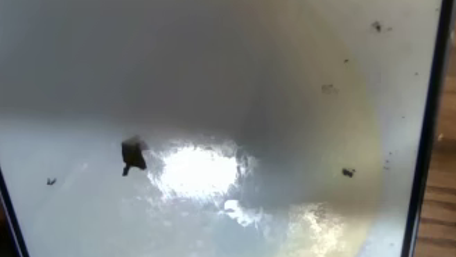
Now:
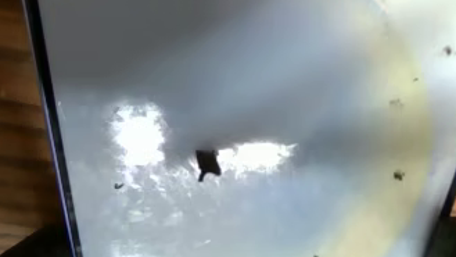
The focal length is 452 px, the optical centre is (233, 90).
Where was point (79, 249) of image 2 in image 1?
[24, 247]
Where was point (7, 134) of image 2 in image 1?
out of view
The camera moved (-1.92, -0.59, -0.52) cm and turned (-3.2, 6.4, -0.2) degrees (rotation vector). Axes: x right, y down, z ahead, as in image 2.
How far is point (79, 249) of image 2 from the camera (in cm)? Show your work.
Same point in image 1: (24, 247)
Lens distortion: small
Corrected for the turn = (24, 247) rotated by (3.2, -6.4, 0.2) degrees = (-37, 227)
Parallax in x = -37 − 79 = -116 px
Pixels from centre = -37 − 233 = -270 px
Depth = (focal length × move right − pixels from centre × move ahead) ÷ parallax = (452 × (-1.92) − (-270) × (-0.52)) ÷ (-116) = (-867.84 − 140.4) ÷ (-116) = -1008.24 ÷ (-116) = 8.7 cm
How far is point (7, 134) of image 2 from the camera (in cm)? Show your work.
Same point in image 1: out of view, so can't triangulate
Estimated depth ≈ 8.2 cm
